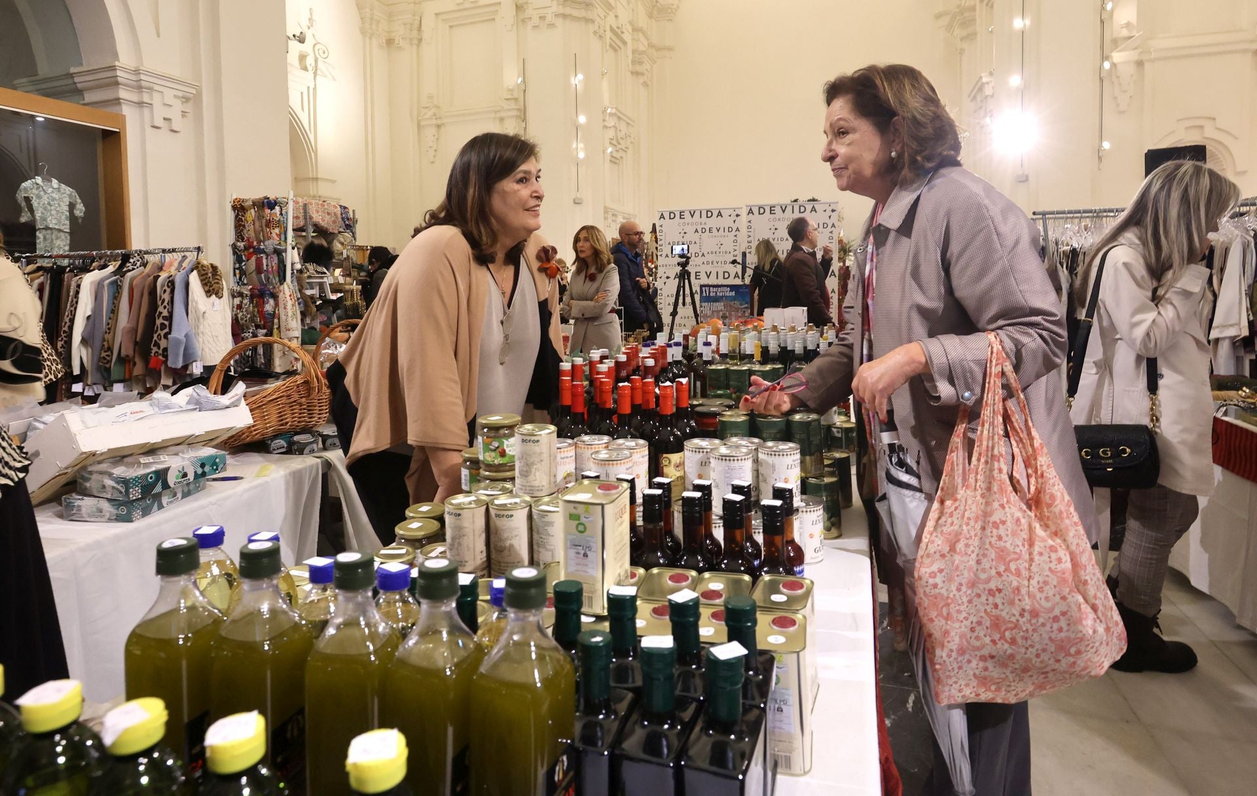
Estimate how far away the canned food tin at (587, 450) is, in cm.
170.8
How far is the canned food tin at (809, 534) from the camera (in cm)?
180.2
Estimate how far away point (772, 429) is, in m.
1.969
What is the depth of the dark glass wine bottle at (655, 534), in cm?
148.5
